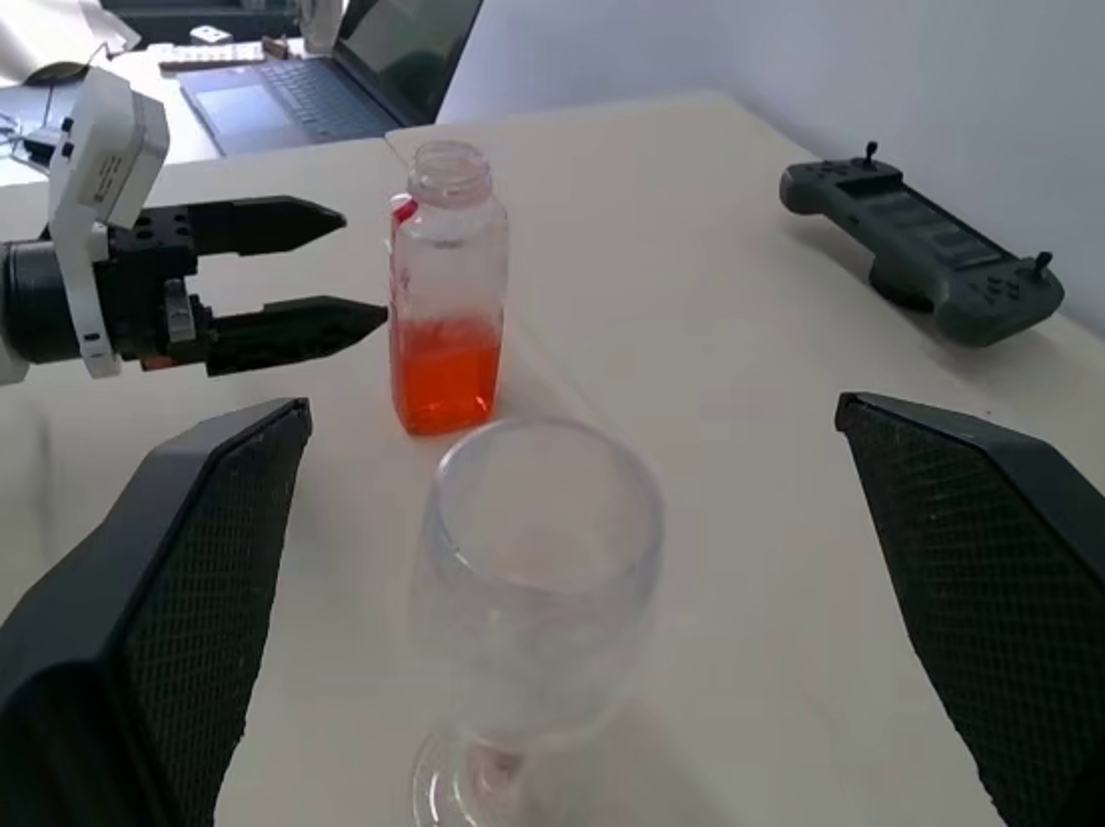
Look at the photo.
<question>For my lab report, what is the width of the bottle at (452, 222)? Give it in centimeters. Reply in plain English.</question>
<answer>To grasp the bottle at (452, 222), the gripper must open about 5.7 cm.</answer>
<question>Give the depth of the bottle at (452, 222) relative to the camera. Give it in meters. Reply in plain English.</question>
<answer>Looking through the camera, the bottle at (452, 222) is about 0.361 m away.</answer>
